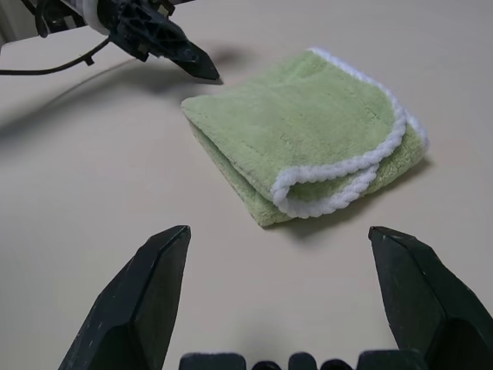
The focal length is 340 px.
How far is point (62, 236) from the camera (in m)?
0.230
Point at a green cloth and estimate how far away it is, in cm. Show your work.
Location: (310, 136)
Edges: (222, 171), (396, 100)
Size in pixels = √((396 - 222)² + (171 - 100)²) = 188 px
Real size ≈ 13.5 cm
Depth = focal length · real size / size in pixels = 340 · 13.5 / 188 = 24.4 cm
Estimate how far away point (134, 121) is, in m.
0.328
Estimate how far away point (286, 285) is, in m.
0.190
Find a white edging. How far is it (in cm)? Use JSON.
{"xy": [365, 162], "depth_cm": 21.8}
